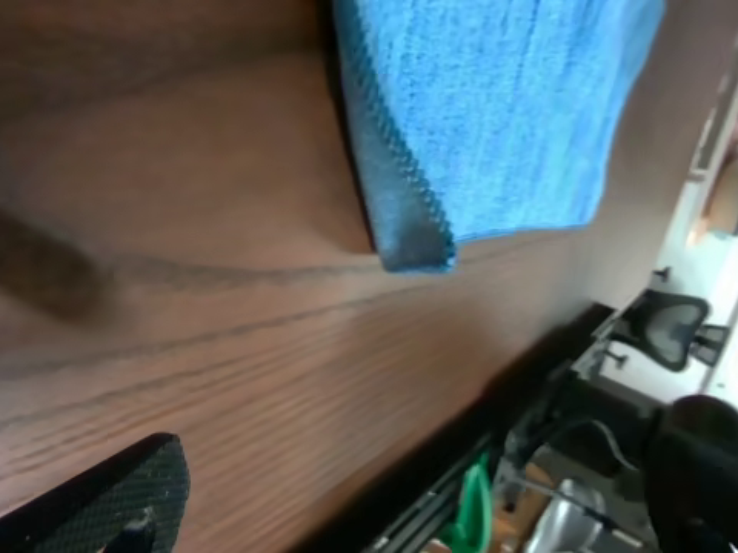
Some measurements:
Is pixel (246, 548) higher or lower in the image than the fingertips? lower
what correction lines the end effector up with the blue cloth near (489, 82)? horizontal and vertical right by 3 centimetres; up by 5 centimetres
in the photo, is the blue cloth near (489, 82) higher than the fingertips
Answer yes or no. yes
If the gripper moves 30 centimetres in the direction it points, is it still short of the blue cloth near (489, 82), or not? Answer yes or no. no
